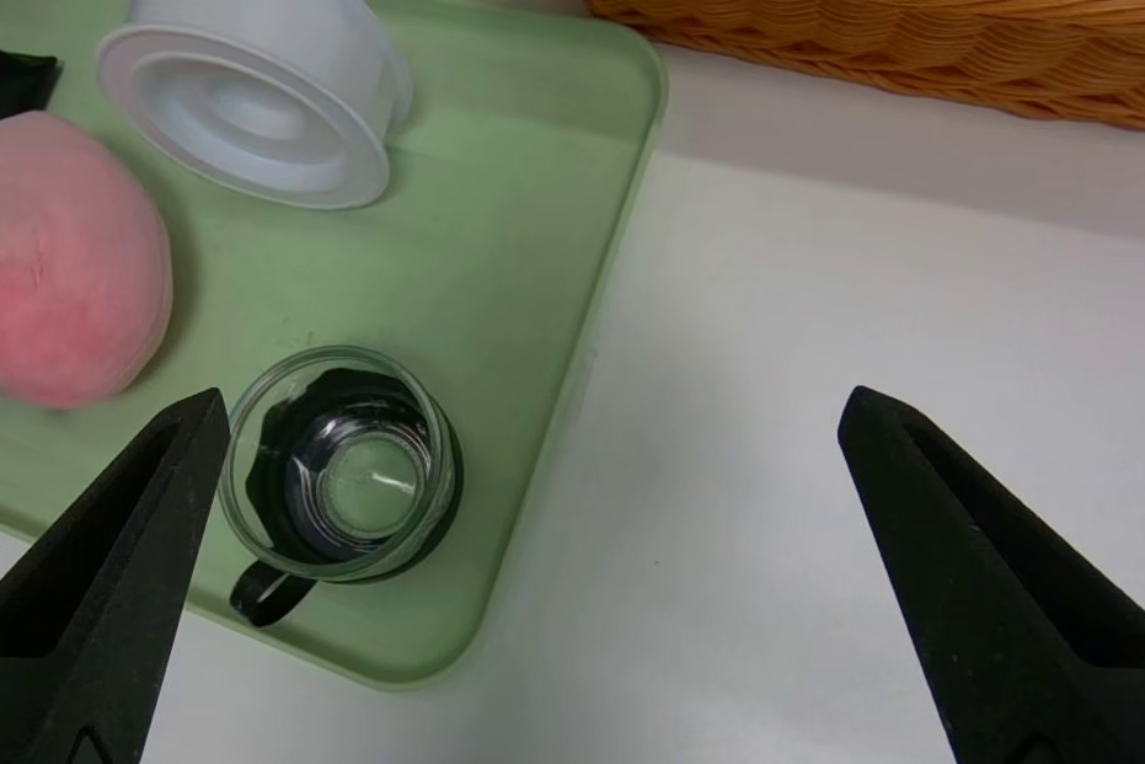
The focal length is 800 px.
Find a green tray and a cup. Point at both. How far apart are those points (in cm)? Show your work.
Green tray: pixel (448, 278), depth ≈ 31.4 cm
Cup: pixel (343, 457), depth ≈ 30.5 cm
Offset in the image plane ≈ 8.1 cm
Depth offset = 31.4 − 30.5 = 0.9 cm
Total distance = √(offset in the image plane² + depth offset²) = √(8.1² + 0.9²) = 8.1 cm
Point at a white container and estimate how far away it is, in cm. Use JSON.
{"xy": [262, 84], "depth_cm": 26.8}
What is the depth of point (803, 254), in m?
0.290
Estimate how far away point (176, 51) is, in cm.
24.7
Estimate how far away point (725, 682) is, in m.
0.263
